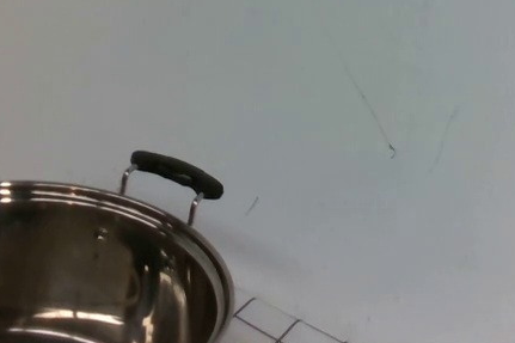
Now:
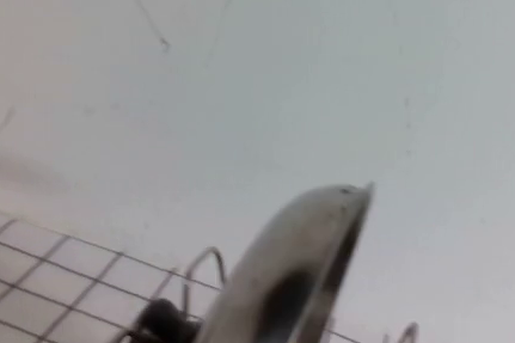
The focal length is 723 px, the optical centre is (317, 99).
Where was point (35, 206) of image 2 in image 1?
[272, 288]
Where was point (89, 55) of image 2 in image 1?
[328, 156]
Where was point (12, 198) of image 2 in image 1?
[253, 279]
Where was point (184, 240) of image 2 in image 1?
[405, 337]
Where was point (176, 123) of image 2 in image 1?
[403, 224]
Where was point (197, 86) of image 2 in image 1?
[425, 191]
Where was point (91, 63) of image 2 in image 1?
[329, 164]
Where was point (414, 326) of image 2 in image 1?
out of view
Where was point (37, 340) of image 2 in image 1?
out of view
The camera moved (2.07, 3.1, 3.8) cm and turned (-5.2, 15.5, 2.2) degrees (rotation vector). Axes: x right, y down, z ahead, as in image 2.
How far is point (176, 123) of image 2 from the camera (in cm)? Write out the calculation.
Match in image 1: (403, 224)
Lens distortion: small
Corrected for the turn = (403, 224) rotated by (5.2, -15.5, -2.2) degrees = (210, 158)
Shift in y = 158 − 123 = 35 px
Pixels from centre = 158 − 99 = 59 px
Depth = (focal length × move down − pixels from centre × move ahead) / shift = (723 × 3.1 − 59 × 3.8) / 35 = (2241.3 − 224.2) / 35 = 2017.1 / 35 = 57.6 cm
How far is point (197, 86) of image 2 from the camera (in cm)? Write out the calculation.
Match in image 1: (425, 191)
Lens distortion: small
Corrected for the turn = (425, 191) rotated by (5.2, -15.5, -2.2) degrees = (230, 124)
Shift in y = 124 − 86 = 38 px
Pixels from centre = 124 − 99 = 25 px
Depth = (focal length × move down − pixels from centre × move ahead) / shift = (723 × 3.1 − 25 × 3.8) / 38 = (2241.3 − 95) / 38 = 2146.3 / 38 = 56.5 cm
